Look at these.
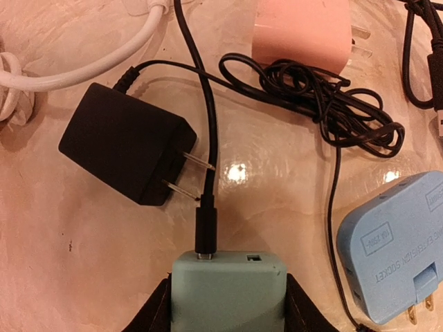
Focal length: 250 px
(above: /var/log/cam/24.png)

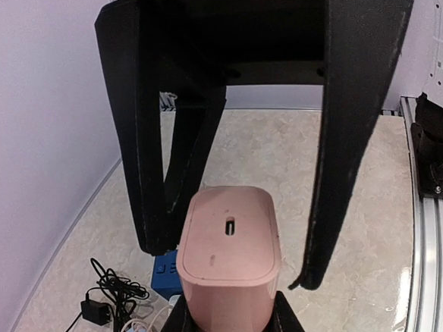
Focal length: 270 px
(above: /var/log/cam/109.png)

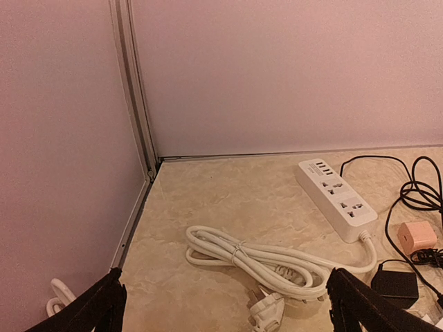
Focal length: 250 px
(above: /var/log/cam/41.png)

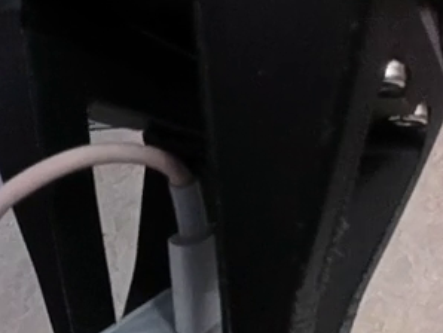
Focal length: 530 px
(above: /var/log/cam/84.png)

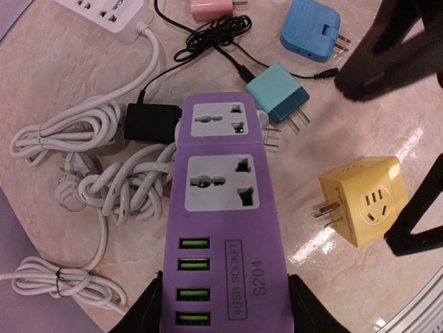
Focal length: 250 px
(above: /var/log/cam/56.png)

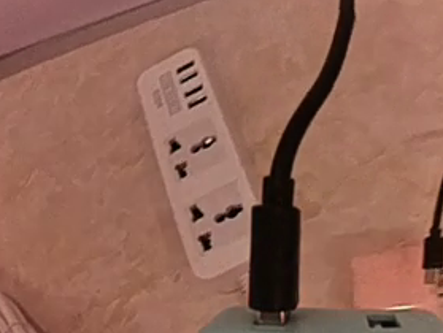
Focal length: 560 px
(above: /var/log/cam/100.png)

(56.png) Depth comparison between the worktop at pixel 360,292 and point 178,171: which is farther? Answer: The worktop at pixel 360,292
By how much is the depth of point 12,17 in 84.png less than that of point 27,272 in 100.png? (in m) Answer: 0.319 m
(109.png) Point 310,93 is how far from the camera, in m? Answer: 0.677 m
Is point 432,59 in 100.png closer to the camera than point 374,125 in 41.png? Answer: Yes
